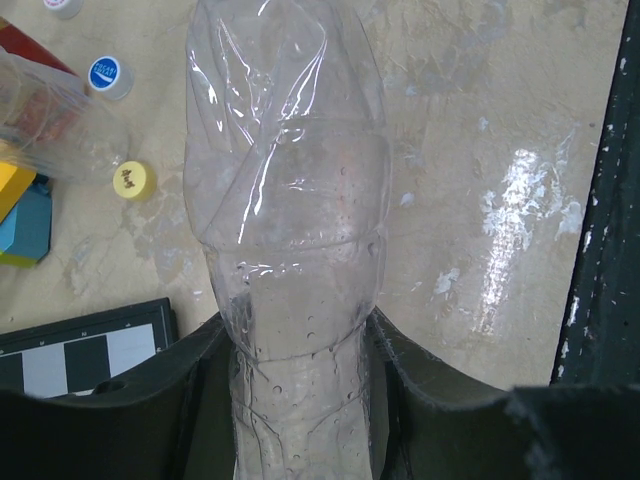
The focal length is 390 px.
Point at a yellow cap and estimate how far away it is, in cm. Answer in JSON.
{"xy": [134, 179], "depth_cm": 29.0}
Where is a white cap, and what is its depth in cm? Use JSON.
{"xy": [110, 77], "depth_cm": 30.2}
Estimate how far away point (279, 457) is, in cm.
9.8
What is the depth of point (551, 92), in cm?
25.1
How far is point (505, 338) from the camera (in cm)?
23.9
